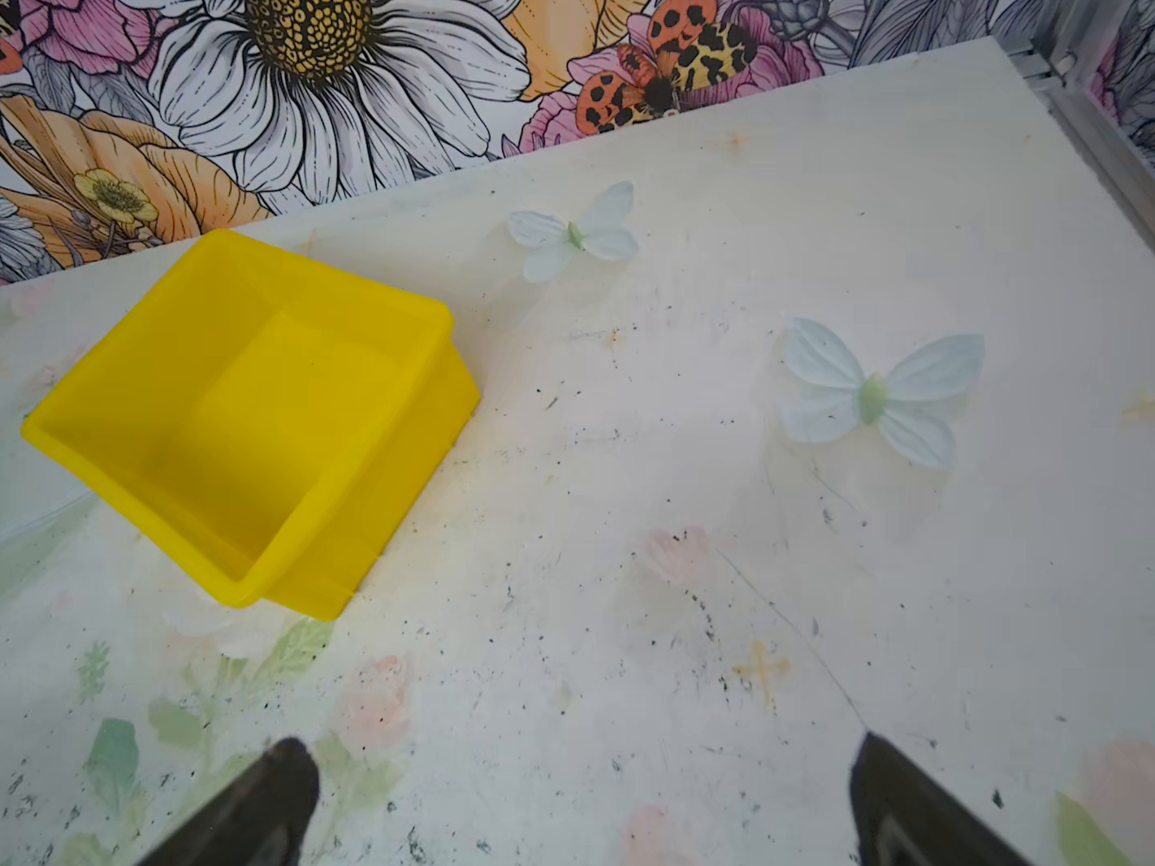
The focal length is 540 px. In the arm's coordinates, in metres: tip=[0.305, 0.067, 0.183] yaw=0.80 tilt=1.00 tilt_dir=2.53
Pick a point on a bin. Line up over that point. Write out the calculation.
Bin: at (361, 521)
Where the gripper would land: (666, 775)
Offset right in the picture ≈ -0.156 m
Offset up in the picture ≈ 0.116 m
Picture right, in the arm's axes = (cos(yaw), sin(yaw)) = (cos(0.80), sin(0.80)) = (0.697, 0.717)
Picture up, in the arm's axes = (-sin(yaw), cos(yaw)) = (-0.717, 0.697)
Move = offset right × picture right + offset up × picture up = -0.156 × (0.697, 0.717) + 0.116 × (-0.717, 0.697) = (-0.192, -0.031) m
Target = tip + move = (0.305, 0.067) + (-0.192, -0.031) = (0.113, 0.036) m
Distance to move = √((-0.192)² + (-0.031)²) = 0.194 m
Already lined up (within 0.02 m)? 0.194 ≥ 0.02, so no
